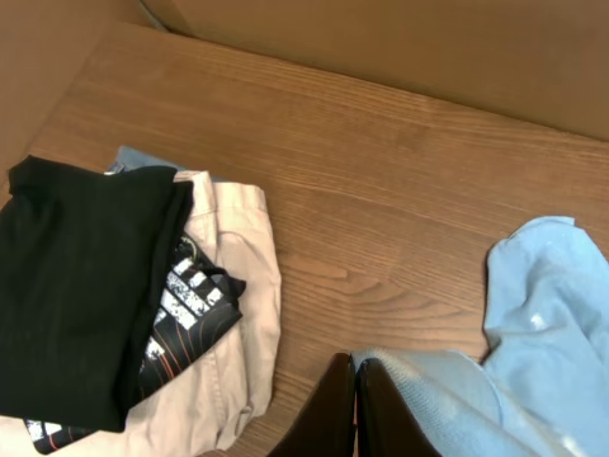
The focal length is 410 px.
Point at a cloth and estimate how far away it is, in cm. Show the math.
Location: (57, 296)
Edges: (25, 415), (93, 173)
Apparent span = sqrt((93 - 25)^2 + (415 - 173)^2) = 251 px
True span ≈ 20.9 cm
Depth = focal length * true span / apparent span = 410 * 20.9 / 251 = 34.1 cm
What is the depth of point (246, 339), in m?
0.415
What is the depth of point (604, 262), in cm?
44.4
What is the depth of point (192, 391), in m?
0.370
